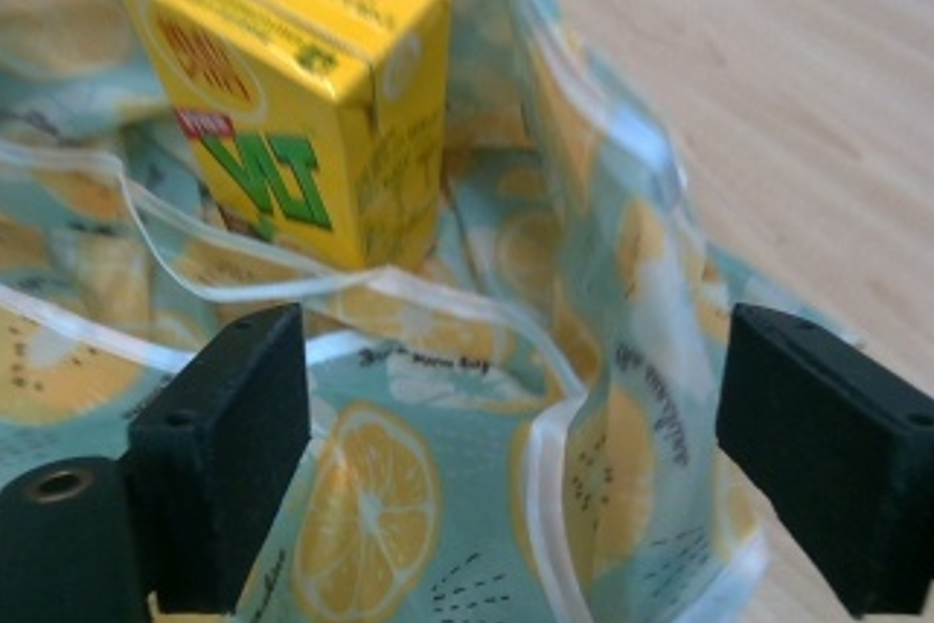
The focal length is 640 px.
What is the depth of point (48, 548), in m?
0.05
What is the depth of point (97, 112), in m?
0.22
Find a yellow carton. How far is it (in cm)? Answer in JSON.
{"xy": [298, 39], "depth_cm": 13.0}
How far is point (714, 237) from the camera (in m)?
0.24
